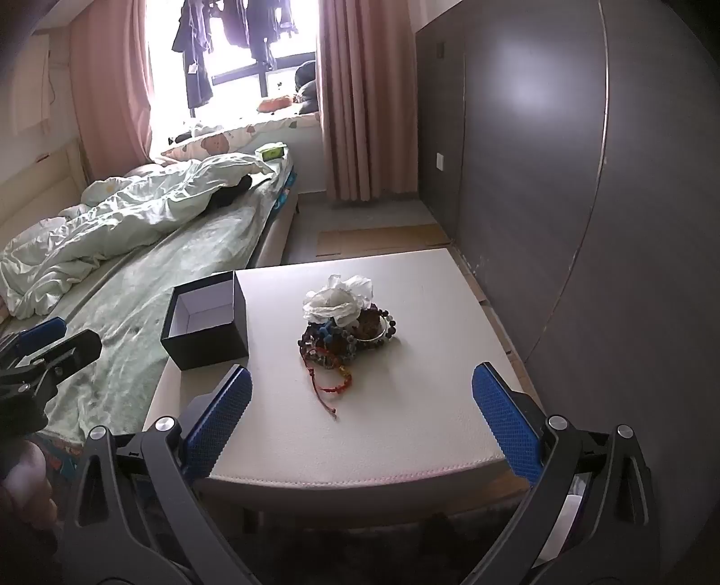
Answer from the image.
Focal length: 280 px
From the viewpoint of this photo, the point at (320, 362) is 0.310 metres away.
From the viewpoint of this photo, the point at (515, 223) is 0.764 metres away.
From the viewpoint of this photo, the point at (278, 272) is 0.466 metres away.
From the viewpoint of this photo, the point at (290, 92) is 2.019 metres away.
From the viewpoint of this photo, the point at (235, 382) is 0.093 metres away.
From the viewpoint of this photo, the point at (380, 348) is 0.323 metres away.
